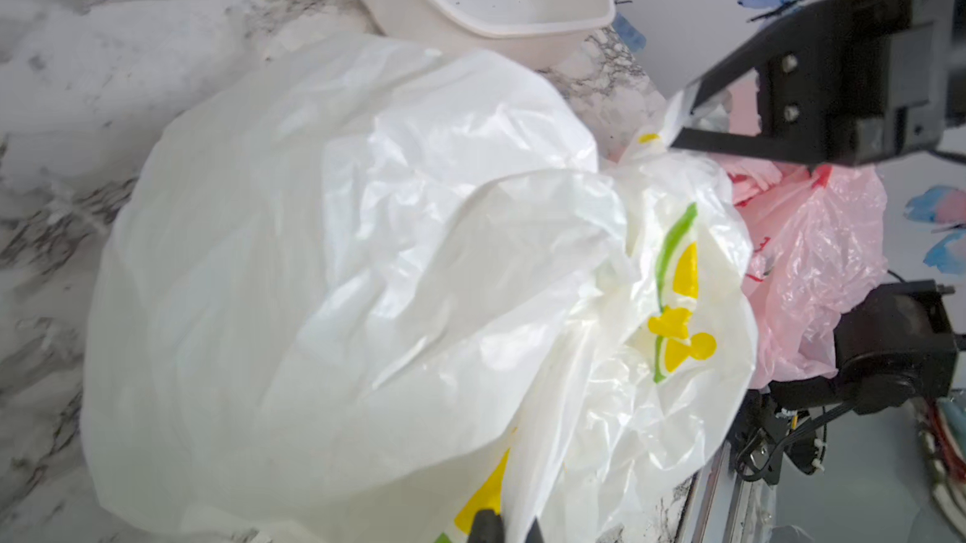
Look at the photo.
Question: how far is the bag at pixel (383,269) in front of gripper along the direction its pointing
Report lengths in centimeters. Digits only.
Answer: 1.5

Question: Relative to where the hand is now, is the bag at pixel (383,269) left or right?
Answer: left

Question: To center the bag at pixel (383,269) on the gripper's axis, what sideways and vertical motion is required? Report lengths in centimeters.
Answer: left 2.3; up 5.3

